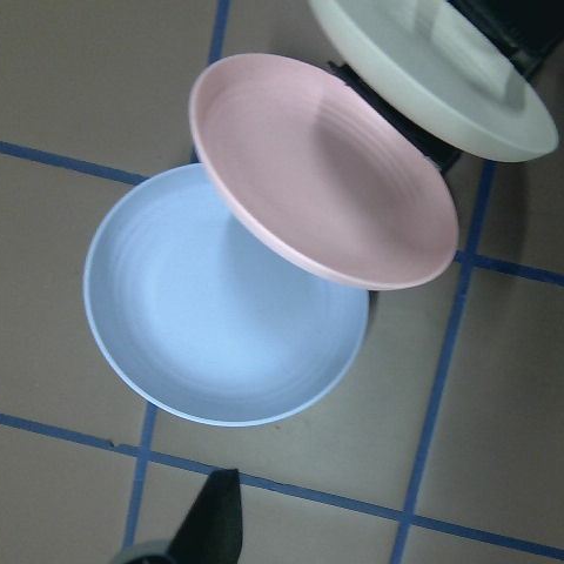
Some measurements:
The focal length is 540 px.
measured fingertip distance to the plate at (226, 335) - 29.8 centimeters
